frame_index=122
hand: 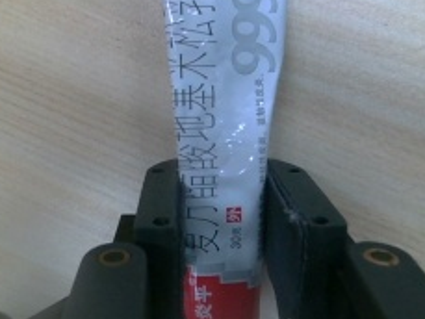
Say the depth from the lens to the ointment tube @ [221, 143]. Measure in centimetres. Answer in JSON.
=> {"answer_cm": 8.2}
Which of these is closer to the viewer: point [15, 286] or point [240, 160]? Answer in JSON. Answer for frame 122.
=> {"answer": "point [240, 160]"}
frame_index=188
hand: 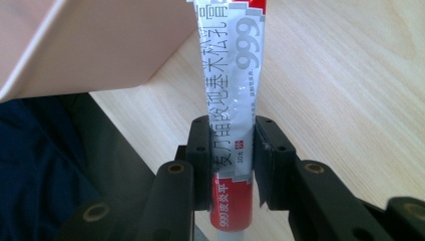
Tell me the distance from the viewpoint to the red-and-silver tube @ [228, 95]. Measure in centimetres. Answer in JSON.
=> {"answer_cm": 8.4}
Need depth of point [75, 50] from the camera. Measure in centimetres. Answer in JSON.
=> {"answer_cm": 10.7}
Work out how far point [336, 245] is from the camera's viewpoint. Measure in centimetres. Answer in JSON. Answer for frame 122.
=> {"answer_cm": 7.3}
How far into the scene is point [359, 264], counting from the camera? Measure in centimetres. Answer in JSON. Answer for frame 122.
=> {"answer_cm": 6.9}
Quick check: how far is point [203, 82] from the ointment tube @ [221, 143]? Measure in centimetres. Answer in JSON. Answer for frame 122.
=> {"answer_cm": 1.3}
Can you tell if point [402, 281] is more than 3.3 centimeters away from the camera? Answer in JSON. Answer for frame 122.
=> {"answer": true}
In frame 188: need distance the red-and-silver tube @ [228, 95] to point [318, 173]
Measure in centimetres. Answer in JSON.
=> {"answer_cm": 4.1}
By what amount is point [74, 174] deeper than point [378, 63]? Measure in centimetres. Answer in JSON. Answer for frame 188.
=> {"answer_cm": 14.6}
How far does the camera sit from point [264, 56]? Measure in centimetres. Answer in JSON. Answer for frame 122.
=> {"answer_cm": 7.8}
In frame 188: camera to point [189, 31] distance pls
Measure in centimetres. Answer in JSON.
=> {"answer_cm": 19.0}
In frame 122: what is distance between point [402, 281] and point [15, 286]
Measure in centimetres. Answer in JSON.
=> {"answer_cm": 11.6}
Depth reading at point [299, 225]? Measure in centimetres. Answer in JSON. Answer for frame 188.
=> {"answer_cm": 6.9}
